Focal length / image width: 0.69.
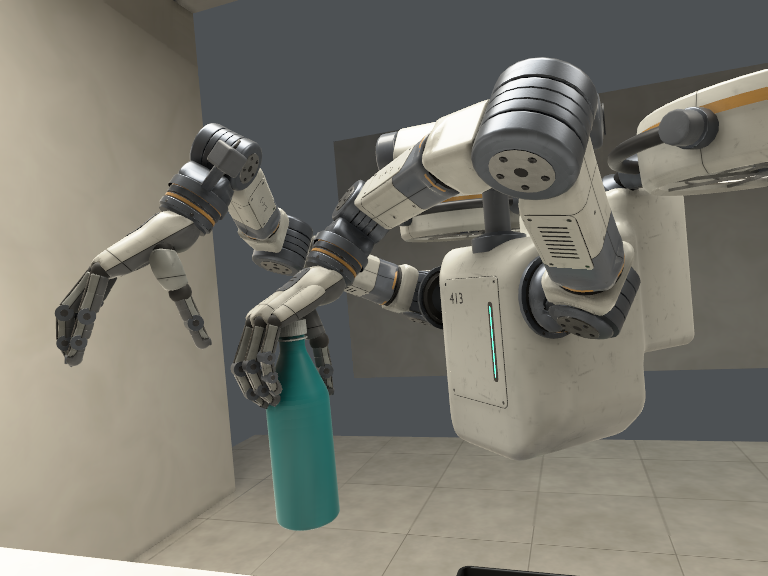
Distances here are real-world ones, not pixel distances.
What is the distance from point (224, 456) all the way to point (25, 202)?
1.887 meters

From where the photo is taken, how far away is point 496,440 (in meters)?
0.737

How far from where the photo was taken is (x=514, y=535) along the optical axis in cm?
258.7

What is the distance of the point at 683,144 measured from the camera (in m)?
0.514

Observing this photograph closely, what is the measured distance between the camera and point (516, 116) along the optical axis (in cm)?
37.3

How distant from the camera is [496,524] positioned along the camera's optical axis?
2716 millimetres

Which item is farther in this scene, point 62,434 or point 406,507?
point 406,507

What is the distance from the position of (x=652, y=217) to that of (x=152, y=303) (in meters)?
2.711

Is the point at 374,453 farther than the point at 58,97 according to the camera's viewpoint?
Yes

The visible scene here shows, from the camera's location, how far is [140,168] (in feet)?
9.574

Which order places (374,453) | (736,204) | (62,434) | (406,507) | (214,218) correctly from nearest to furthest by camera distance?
(214,218) < (62,434) < (406,507) < (374,453) < (736,204)

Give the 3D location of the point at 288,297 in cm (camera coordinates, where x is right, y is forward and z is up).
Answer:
(-10.0, 56.4, -1.0)

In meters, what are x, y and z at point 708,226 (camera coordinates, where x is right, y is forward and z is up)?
(3.528, 5.863, 0.669)

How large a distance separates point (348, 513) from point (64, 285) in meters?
1.861

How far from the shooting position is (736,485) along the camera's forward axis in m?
2.929

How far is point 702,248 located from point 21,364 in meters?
6.224

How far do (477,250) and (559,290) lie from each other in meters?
0.224

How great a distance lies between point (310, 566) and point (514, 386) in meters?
2.163

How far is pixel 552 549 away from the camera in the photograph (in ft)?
7.971

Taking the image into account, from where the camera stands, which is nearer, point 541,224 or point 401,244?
point 541,224

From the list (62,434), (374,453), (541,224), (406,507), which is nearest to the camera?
(541,224)

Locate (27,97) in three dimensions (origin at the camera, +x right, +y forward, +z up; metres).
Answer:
(-1.538, 2.326, 0.822)

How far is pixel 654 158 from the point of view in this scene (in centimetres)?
58.8
